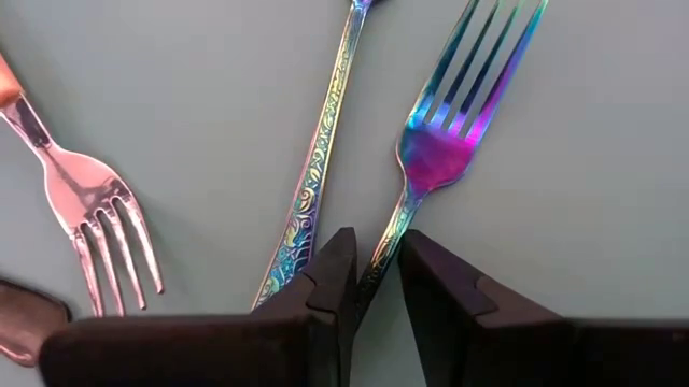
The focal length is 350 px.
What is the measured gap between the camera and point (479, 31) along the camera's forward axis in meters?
0.117

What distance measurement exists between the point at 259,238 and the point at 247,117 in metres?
0.040

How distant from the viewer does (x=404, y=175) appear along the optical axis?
0.357ft

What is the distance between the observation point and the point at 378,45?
0.119 m

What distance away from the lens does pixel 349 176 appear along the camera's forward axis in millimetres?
110

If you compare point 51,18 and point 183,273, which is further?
point 51,18

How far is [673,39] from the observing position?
11.3 cm

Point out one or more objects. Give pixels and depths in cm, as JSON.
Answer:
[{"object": "iridescent fork handle", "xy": [390, 245], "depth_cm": 10.4}]

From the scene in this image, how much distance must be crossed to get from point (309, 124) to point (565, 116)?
8.2cm

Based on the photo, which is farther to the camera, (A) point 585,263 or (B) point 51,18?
(B) point 51,18

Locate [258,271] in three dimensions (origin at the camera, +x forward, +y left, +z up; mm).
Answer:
(105, 25, -24)

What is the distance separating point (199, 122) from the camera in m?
0.116

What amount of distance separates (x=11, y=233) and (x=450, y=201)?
14.0 centimetres

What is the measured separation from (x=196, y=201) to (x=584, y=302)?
120 millimetres

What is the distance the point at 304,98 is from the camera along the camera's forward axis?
11.6cm

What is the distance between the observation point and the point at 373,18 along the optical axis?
12.1 cm

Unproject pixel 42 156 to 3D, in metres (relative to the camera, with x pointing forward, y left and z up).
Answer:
(0.114, 0.100, 0.012)

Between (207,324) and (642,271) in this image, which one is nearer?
(207,324)
